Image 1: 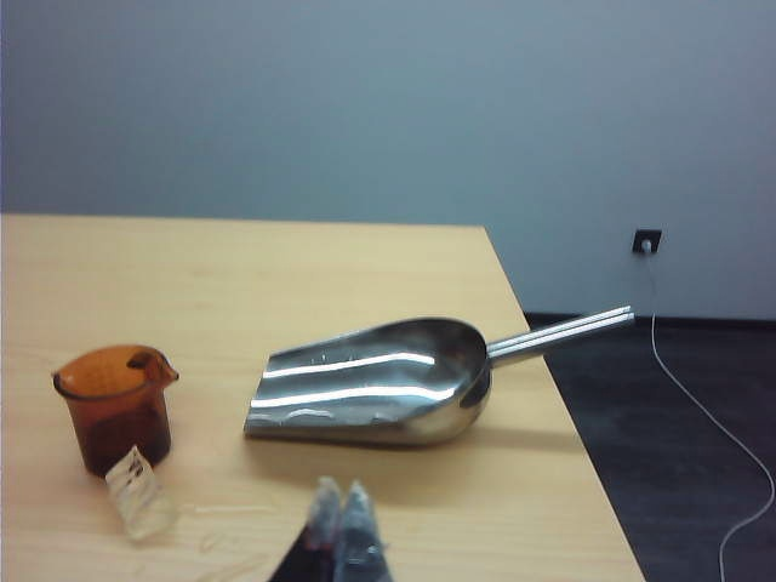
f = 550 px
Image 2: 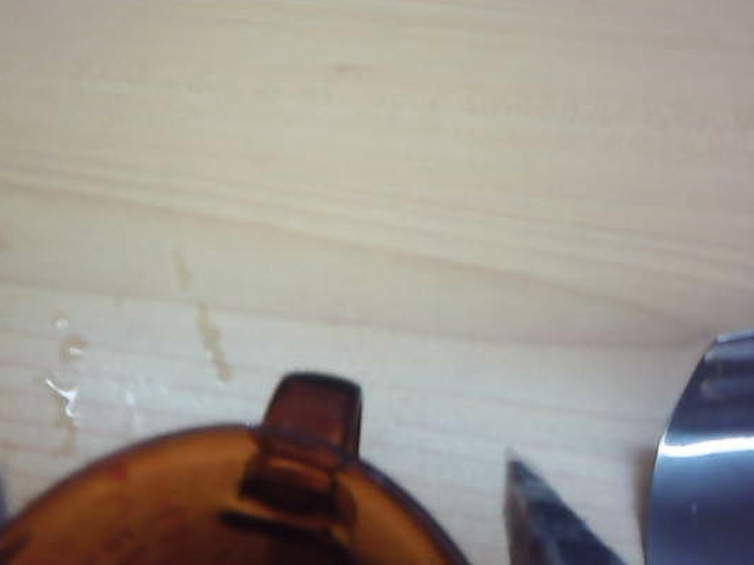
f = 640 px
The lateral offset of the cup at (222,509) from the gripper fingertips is 0.2 centimeters to the left.
